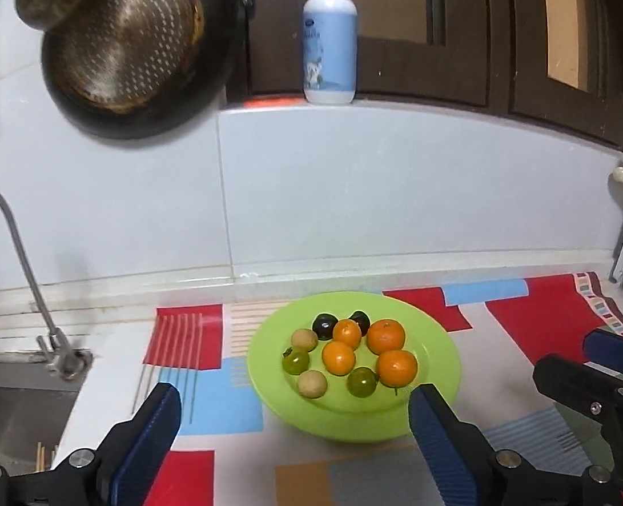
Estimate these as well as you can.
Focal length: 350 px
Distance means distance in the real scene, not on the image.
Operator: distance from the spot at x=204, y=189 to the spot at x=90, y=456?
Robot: About 34.7 cm.
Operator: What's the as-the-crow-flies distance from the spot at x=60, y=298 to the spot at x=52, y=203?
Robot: About 13.7 cm.
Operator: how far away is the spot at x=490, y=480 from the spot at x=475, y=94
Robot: About 51.2 cm.
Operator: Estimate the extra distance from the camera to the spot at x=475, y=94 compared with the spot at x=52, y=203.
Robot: About 8.7 cm.
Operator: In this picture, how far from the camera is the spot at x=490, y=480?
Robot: About 6.3 cm.
